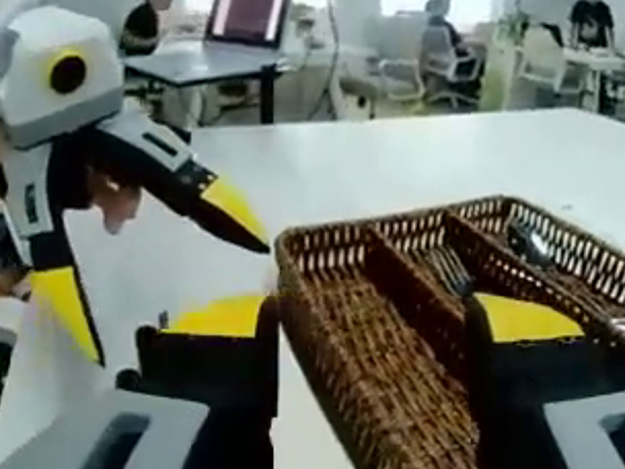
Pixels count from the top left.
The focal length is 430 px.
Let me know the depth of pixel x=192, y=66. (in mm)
804 mm.
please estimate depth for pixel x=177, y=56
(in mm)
914 mm.
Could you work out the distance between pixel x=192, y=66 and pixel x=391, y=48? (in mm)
2063 mm.
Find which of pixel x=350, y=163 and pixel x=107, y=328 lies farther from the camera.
Pixel x=350, y=163.
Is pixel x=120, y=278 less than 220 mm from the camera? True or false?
False.
